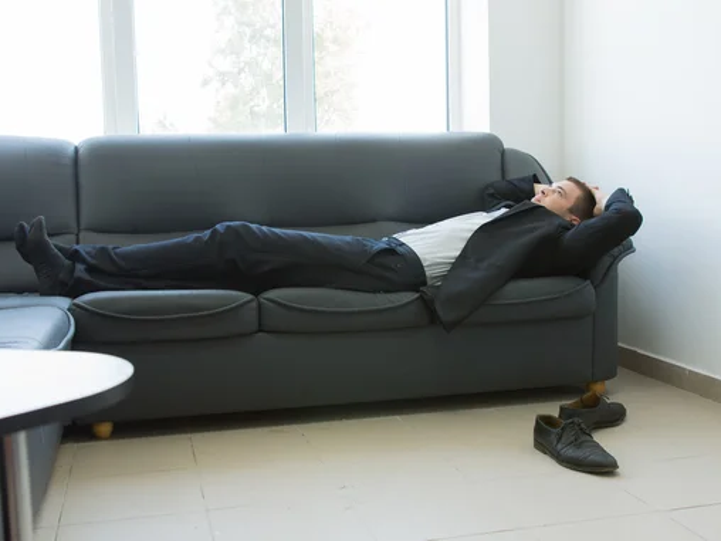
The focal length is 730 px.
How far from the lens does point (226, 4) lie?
3336 mm

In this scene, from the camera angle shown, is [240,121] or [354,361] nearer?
[354,361]

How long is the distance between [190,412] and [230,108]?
5.51 feet

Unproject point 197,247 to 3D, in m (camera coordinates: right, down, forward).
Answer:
(-0.50, -0.07, 2.27)

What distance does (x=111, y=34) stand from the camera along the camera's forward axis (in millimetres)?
3209

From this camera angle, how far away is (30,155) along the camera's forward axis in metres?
2.59

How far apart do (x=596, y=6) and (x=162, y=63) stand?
193 cm

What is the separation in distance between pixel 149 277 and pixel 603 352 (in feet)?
4.93

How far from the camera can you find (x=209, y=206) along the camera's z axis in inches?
105

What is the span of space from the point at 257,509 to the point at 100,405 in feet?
3.66

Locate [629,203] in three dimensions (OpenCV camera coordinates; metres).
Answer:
(0.88, -0.22, 2.34)

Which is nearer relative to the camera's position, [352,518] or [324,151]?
[352,518]

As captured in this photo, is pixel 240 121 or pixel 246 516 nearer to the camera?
pixel 246 516

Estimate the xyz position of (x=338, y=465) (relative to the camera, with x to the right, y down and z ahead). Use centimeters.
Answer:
(-6, 50, 185)

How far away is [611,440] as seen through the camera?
1999mm

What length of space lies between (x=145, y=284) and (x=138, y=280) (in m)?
0.03

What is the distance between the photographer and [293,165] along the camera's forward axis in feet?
9.01

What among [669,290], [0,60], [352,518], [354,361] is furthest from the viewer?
[0,60]

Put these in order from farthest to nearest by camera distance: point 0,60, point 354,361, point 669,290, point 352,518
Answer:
point 0,60
point 669,290
point 354,361
point 352,518

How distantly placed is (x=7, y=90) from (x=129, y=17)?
60 cm

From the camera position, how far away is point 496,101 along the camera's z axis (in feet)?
10.9

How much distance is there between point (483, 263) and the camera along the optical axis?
229 cm

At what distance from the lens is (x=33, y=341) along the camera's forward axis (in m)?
1.53
